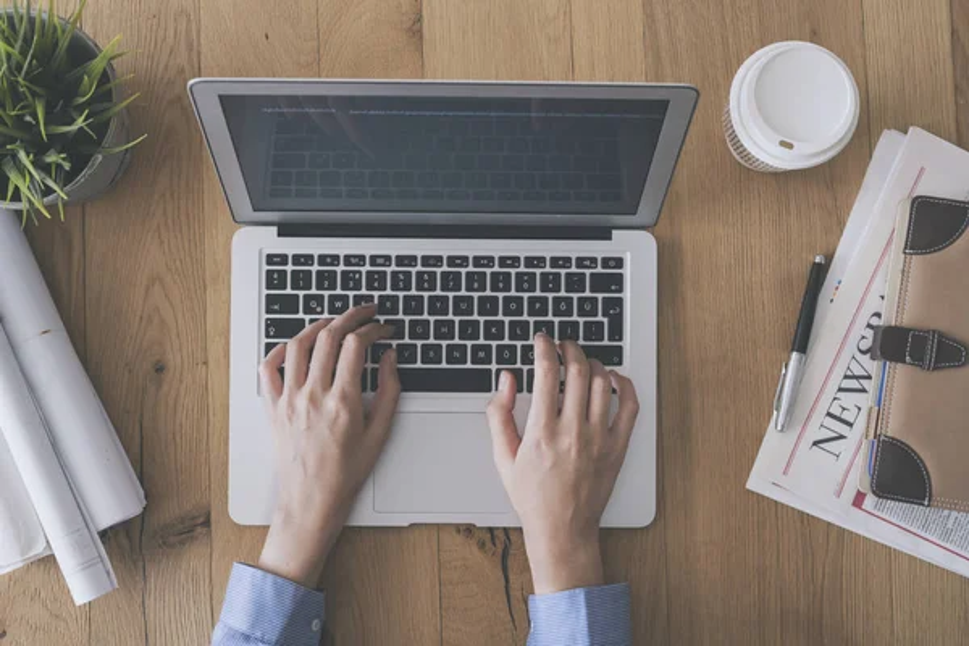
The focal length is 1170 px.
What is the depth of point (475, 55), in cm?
91.3
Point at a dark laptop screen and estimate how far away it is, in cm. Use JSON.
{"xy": [444, 154], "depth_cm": 81.4}
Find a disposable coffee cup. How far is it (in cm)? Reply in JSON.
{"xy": [790, 107], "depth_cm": 85.8}
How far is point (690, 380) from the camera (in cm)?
89.5
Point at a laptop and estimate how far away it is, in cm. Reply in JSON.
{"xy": [446, 259], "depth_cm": 87.8}
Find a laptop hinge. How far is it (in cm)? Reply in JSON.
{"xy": [444, 231], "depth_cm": 88.2}
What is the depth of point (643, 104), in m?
0.76
